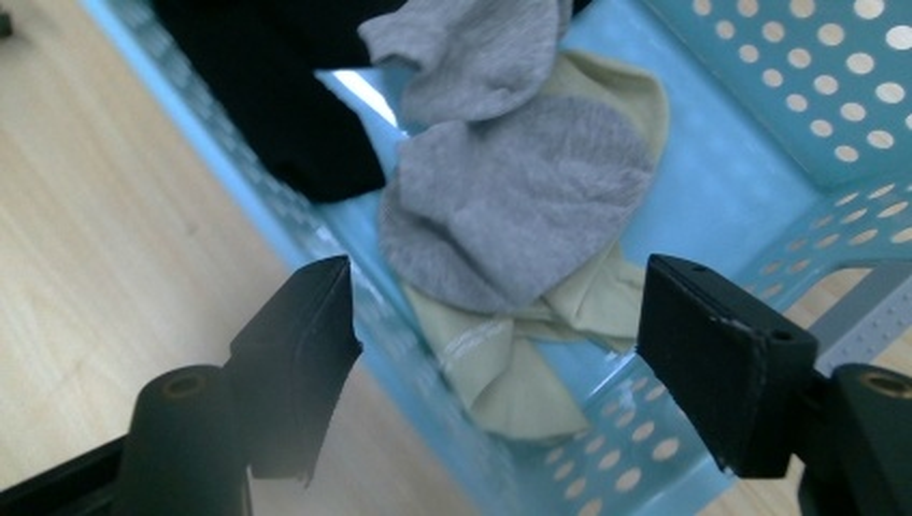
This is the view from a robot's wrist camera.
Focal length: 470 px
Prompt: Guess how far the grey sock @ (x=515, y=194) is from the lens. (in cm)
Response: 19.8 cm.

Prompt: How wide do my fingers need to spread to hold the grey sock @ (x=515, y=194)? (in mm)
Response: 76 mm.

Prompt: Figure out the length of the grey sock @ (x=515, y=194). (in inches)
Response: 4.8 in.

